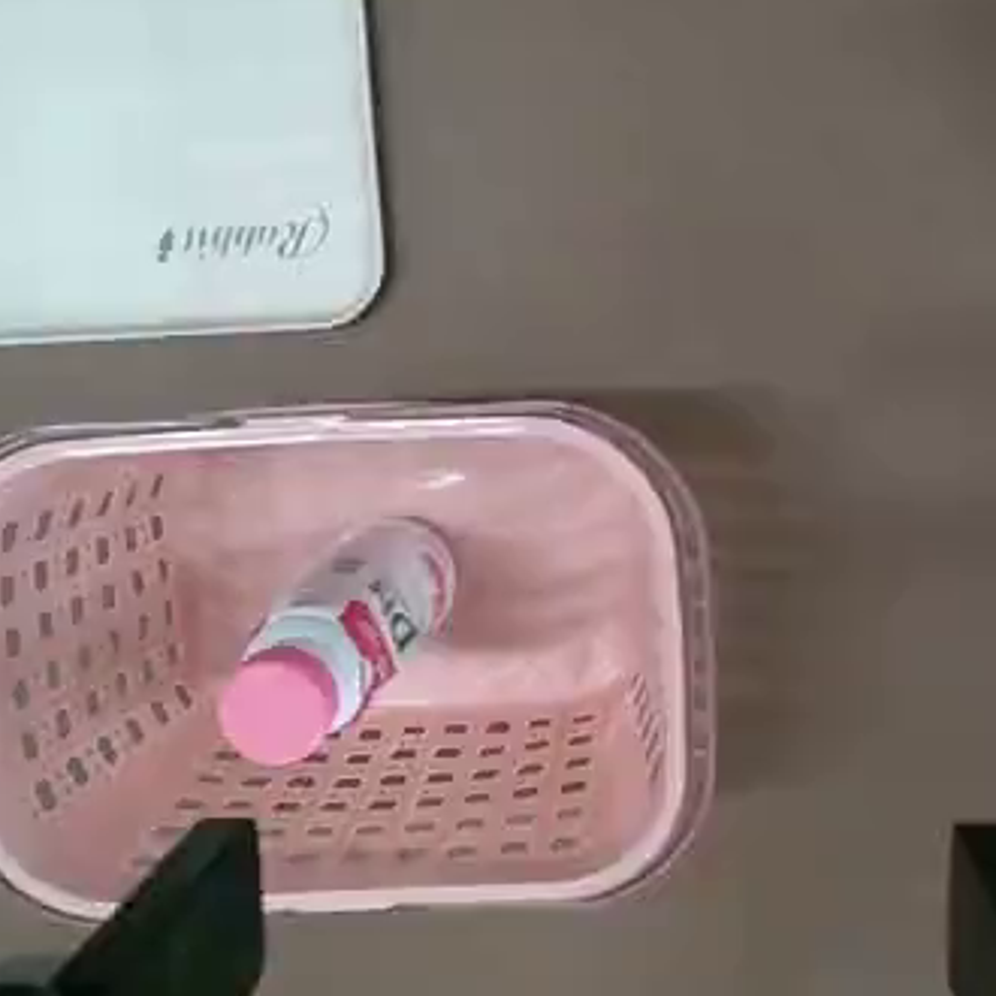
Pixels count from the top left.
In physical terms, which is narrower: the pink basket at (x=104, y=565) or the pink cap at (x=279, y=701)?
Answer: The pink cap.
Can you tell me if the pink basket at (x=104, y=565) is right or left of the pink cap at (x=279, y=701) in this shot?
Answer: Left.
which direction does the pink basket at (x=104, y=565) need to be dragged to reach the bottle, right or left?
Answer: Right.
